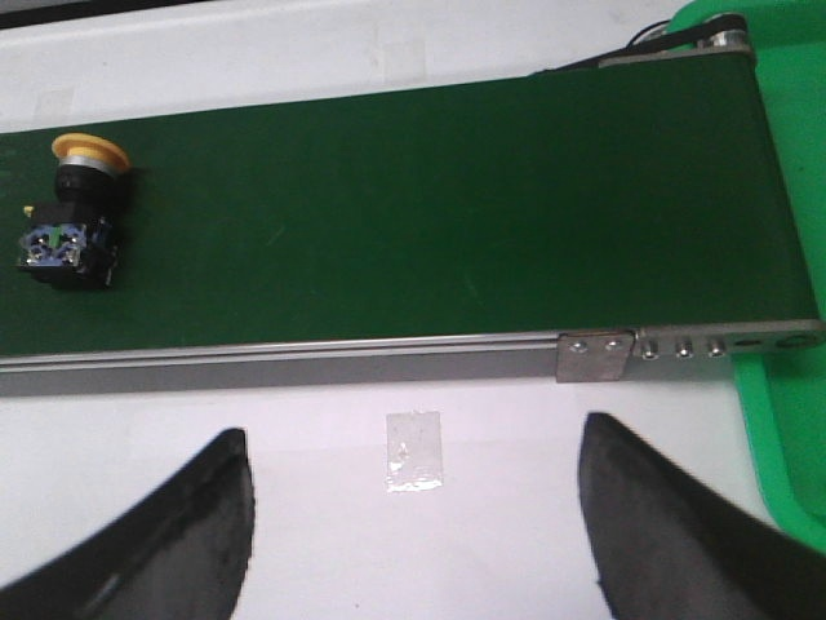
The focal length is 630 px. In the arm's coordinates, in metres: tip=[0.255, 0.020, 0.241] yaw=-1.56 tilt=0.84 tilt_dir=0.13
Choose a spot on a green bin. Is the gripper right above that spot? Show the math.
Green bin: pixel (787, 386)
Where the gripper would land: (485, 566)
Gap right in the picture ≈ 0.159 m
Gap up in the picture ≈ 0.080 m
Picture right, in the arm's axes = (cos(yaw), sin(yaw)) = (cos(-1.56), sin(-1.56)) = (0.011, -1.000)
Picture up, in the arm's axes = (-sin(yaw), cos(yaw)) = (1.000, 0.011)
Move = gap right × picture right + gap up × picture up = 0.159 × (0.011, -1.000) + 0.080 × (1.000, 0.011) = (0.082, -0.158) m
Goal = tip + move = (0.255, 0.020) + (0.082, -0.158) = (0.337, -0.138) m
Length of the move = √(0.082² + (-0.158)²) = 0.178 m
Lined up (within 0.02 m)? 0.178 ≥ 0.02, so no
